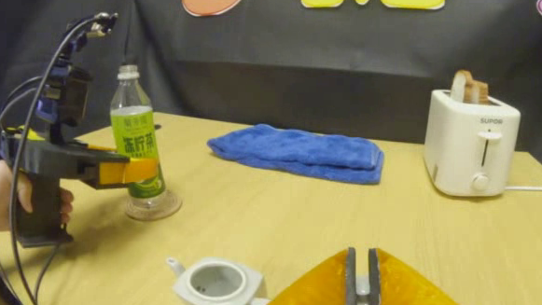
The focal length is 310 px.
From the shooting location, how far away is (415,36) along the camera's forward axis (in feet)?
1.78

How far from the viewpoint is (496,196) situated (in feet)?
1.26

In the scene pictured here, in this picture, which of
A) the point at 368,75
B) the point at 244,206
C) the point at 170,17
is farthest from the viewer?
the point at 170,17

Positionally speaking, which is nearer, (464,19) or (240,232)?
(240,232)

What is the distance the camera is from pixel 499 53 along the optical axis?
0.45 m

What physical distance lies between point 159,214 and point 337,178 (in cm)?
30.4

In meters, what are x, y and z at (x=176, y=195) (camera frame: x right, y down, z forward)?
(-0.157, 0.079, 0.464)

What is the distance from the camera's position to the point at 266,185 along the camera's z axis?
506 mm

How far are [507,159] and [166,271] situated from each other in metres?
0.50

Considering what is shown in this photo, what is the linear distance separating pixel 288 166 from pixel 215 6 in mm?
600

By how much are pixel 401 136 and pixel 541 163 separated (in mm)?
365

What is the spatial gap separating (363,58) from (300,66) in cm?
16.0

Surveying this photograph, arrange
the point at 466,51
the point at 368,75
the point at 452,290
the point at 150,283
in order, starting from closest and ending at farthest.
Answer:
the point at 452,290 → the point at 150,283 → the point at 466,51 → the point at 368,75

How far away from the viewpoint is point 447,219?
354 mm

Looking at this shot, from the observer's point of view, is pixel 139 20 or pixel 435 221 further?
pixel 139 20

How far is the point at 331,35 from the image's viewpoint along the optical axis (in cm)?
64.6

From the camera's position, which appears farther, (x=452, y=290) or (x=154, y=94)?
(x=154, y=94)

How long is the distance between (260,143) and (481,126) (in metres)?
0.44

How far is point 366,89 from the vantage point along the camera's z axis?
25.42 inches

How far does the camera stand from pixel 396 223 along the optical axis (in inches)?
14.53

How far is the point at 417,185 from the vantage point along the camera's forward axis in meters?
0.47

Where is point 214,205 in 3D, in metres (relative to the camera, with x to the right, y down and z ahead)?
(-0.090, 0.090, 0.441)

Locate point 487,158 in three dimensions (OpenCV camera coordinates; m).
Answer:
(0.318, 0.017, 0.358)
